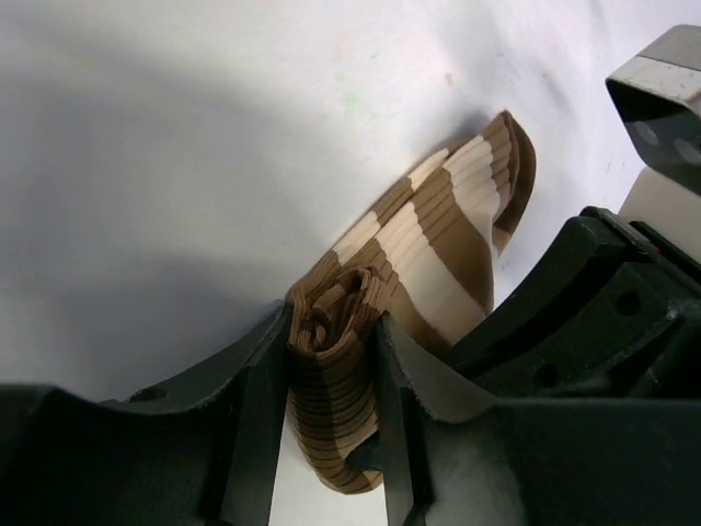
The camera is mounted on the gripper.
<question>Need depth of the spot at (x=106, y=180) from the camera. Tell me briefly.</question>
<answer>From the lens, the spot at (x=106, y=180) is about 10.0 cm away.</answer>
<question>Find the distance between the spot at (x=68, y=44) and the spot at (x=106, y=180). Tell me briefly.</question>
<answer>The estimated distance from the spot at (x=106, y=180) to the spot at (x=68, y=44) is 2.9 cm.</answer>
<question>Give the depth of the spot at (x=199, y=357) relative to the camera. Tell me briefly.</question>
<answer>In this image, the depth of the spot at (x=199, y=357) is roughly 13.2 cm.</answer>
